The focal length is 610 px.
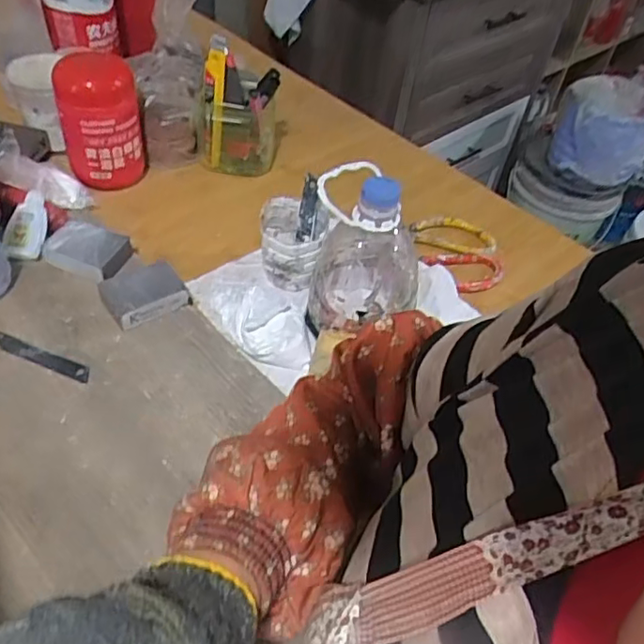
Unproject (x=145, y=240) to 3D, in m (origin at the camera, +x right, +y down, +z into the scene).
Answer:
(-0.195, -0.090, 0.676)

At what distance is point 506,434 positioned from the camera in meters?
0.247

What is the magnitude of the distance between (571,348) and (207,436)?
334 millimetres

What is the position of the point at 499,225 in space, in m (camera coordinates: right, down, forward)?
(0.225, -0.122, 0.776)

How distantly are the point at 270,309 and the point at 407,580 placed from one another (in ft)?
1.240

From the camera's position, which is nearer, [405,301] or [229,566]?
[229,566]

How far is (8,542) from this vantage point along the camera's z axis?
17.31 inches

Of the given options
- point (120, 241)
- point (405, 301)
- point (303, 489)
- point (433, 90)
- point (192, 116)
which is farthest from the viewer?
point (433, 90)

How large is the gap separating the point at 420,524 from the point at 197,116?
61.2cm

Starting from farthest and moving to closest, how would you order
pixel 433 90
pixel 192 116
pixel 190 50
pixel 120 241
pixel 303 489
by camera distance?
pixel 433 90
pixel 190 50
pixel 192 116
pixel 120 241
pixel 303 489

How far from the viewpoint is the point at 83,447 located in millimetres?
487

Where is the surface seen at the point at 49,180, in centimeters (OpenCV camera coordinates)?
(-29.5, -15.3, 66.3)

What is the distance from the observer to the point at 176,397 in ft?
1.738

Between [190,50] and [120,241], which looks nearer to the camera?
[120,241]

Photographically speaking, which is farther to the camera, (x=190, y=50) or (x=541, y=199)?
(x=541, y=199)

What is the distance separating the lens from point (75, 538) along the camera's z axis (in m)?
0.445

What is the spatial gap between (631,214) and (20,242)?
203.2 centimetres

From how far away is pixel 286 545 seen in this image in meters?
0.284

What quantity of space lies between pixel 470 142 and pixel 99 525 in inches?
67.74

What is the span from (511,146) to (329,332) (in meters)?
1.803

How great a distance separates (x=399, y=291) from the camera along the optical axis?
1.974ft

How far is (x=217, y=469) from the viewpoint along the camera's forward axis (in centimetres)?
29.8

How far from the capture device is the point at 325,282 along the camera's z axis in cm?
61.5
